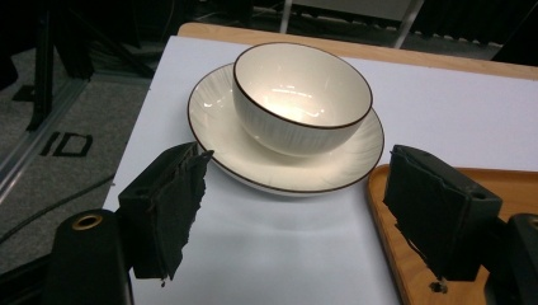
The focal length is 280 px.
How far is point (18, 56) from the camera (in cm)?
127.6
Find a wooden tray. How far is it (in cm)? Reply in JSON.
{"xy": [514, 184], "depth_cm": 27.7}
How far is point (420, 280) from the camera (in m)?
0.198
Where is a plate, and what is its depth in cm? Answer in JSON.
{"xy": [281, 174], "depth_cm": 23.4}
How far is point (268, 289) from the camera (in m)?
0.180
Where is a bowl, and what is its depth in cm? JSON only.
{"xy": [303, 93], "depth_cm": 27.5}
